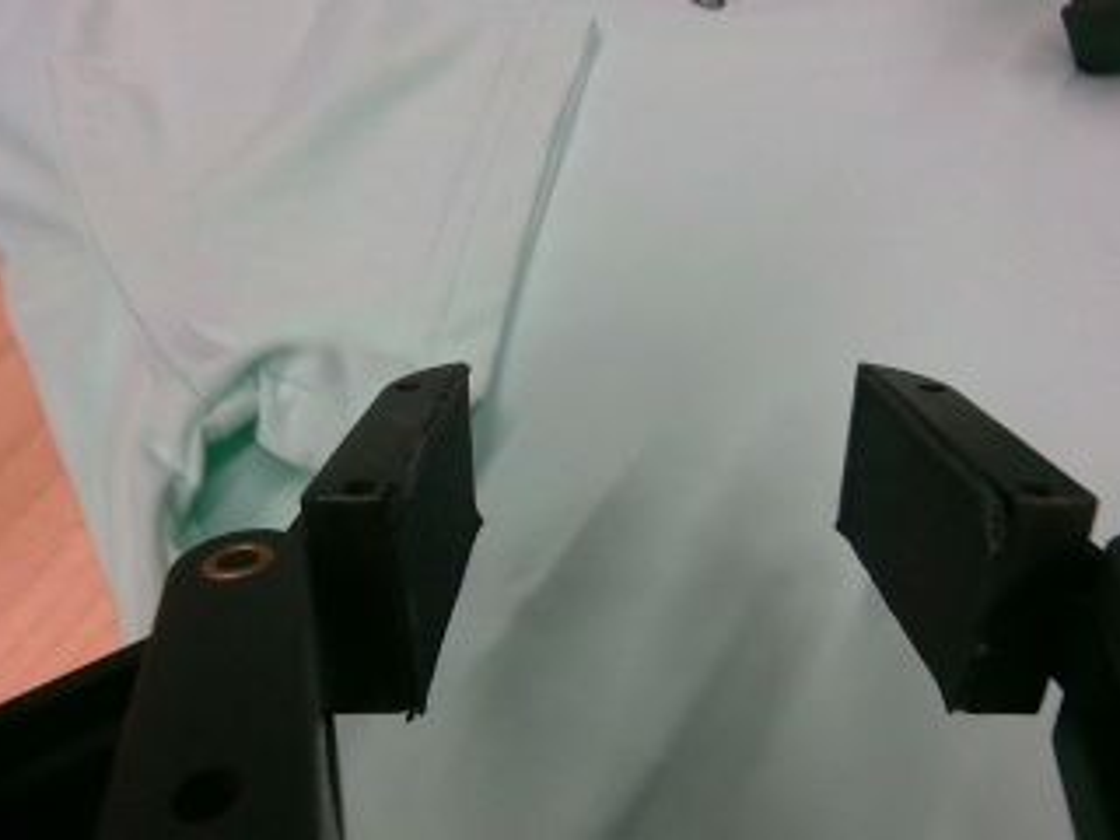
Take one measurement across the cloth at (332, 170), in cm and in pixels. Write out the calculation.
Real span ≈ 13.5 cm
Edge pixels: (11, 315), (589, 56)
Span in pixels = √((589 − 11)² + (315 − 56)²) = 633 px
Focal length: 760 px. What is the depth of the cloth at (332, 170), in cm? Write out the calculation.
Distance from the camera = focal length × real span / span in pixels = 760 × 13.5 / 633 = 16.2 cm
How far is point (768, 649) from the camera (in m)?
0.121
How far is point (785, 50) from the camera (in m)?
0.181
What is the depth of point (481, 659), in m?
0.120
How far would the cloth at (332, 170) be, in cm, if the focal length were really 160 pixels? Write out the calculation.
Distance from the camera = focal length × real span / span in pixels = 160 × 13.5 / 633 = 3.4 cm
